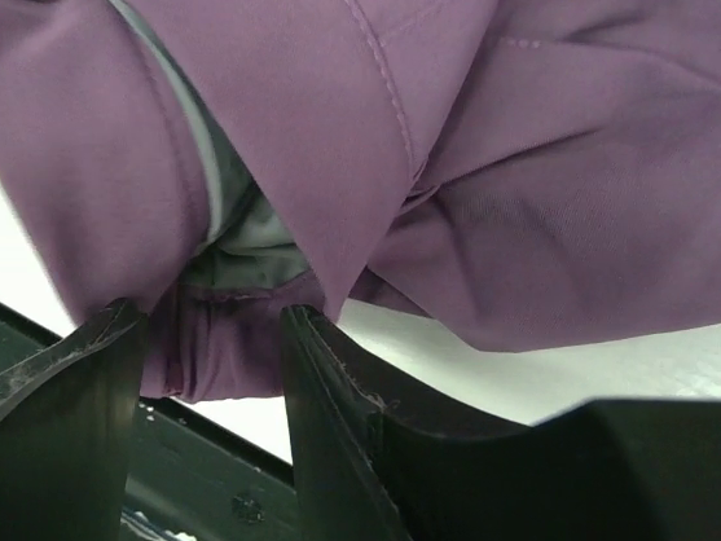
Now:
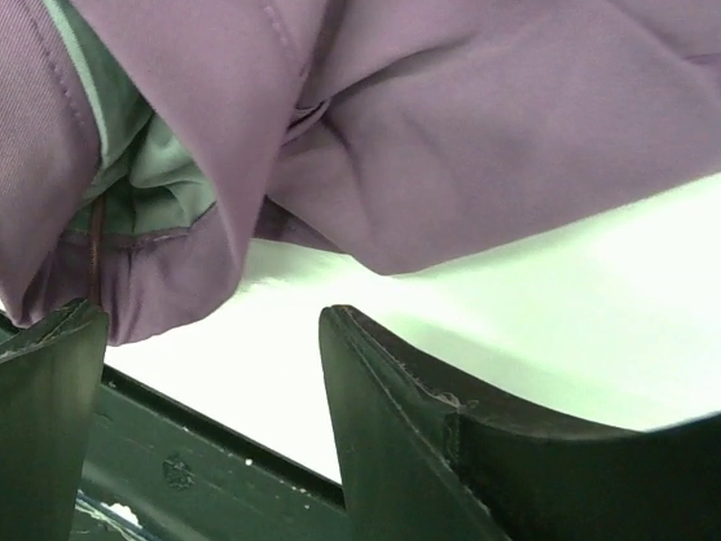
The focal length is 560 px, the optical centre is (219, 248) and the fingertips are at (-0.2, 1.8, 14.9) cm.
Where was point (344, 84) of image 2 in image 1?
[461, 172]
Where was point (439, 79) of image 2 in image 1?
[564, 175]
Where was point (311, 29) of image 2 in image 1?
[436, 128]
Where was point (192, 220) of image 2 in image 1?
[275, 284]
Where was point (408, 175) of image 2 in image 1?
[520, 262]
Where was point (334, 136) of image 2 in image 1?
[441, 215]
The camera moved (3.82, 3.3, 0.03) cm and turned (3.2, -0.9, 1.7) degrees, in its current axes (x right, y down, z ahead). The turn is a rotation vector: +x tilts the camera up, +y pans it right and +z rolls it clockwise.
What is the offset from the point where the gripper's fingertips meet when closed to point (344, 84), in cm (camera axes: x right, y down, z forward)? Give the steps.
Match in image 1: (461, 172)
Lens distortion: small
Without the rotation = (461, 172) rotated by (-3.2, 0.9, -1.7) degrees = (468, 196)
Disparity in x = 468 − 344 = 124 px
Pixels from centre = 468 − 219 = 249 px
Depth = (focal length × move right − pixels from centre × move ahead) / disparity = (560 × 3.82 − 249 × 0.03) / 124 = (2139.2 − 7.47) / 124 = 2131.73 / 124 = 17.2 cm
Right of the camera = (x − centre x) × depth / focal length = (344 − 219) × 17.2 / 560 = 3.8 cm
Down from the camera = (y − centre y) × depth / focal length = (84 − 248) × 17.2 / 560 = -5.0 cm
Offset = (right, down, depth) − fingertips = (3.8, -5.0, 17.2) − (-0.2, 1.8, 14.9) = (4.0, -6.8, 2.3) cm
Between the fingers? no
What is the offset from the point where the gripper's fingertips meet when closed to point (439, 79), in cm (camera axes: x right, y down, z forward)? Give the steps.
Match in image 1: (564, 175)
Lens distortion: small
Without the rotation = (564, 175) rotated by (-3.2, 0.9, -1.7) degrees = (572, 196)
Disparity in x = 572 − 439 = 133 px
Pixels from centre = 572 − 219 = 353 px
Depth = (focal length × move right − pixels from centre × move ahead) / disparity = (560 × 3.82 − 353 × 0.03) / 133 = (2139.2 − 10.59) / 133 = 2128.61 / 133 = 16.0 cm
Right of the camera = (x − centre x) × depth / focal length = (439 − 219) × 16.0 / 560 = 6.3 cm
Down from the camera = (y − centre y) × depth / focal length = (79 − 248) × 16.0 / 560 = -4.8 cm
Offset = (right, down, depth) − fingertips = (6.3, -4.8, 16.0) − (-0.2, 1.8, 14.9) = (6.5, -6.6, 1.1) cm
Between the fingers? no
